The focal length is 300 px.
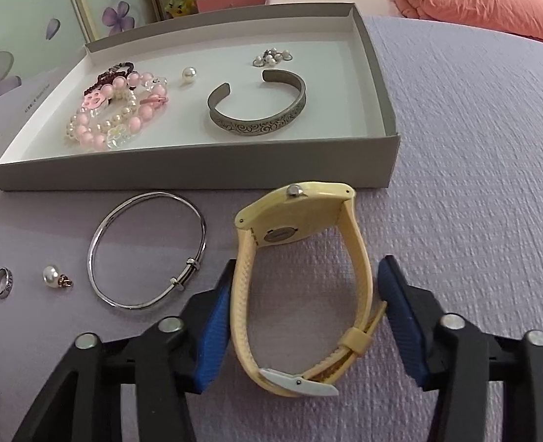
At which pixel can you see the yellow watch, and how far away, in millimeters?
(300, 292), 125 millimeters

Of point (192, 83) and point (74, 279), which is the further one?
point (192, 83)

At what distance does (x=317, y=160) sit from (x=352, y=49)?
15.9cm

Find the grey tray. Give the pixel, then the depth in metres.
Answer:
(195, 176), 0.149 metres

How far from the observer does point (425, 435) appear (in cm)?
8.3

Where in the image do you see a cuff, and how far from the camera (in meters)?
(257,107), 0.195 meters

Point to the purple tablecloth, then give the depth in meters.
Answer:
(509, 213), 0.125 meters

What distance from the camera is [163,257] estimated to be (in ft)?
0.470

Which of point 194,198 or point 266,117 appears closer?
point 194,198

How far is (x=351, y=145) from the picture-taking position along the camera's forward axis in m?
0.121

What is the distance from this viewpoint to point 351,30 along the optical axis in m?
0.234

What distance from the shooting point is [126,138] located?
7.59 inches

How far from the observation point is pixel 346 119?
0.579ft

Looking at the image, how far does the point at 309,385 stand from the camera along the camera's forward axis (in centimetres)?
8.6

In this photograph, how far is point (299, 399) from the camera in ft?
0.332

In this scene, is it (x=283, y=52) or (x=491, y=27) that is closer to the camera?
(x=283, y=52)

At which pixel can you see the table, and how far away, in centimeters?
(533, 213), 12.2 centimeters

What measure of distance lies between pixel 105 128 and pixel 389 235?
8.37 inches

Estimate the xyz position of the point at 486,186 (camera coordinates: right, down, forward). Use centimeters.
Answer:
(11.8, -1.6, 13.7)

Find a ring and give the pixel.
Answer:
[3, 283]

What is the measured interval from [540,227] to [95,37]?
70.71 inches

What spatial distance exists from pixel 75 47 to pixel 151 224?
155.3 centimetres

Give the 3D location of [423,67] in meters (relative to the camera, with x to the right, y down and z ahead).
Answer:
(0.126, -0.128, 0.208)
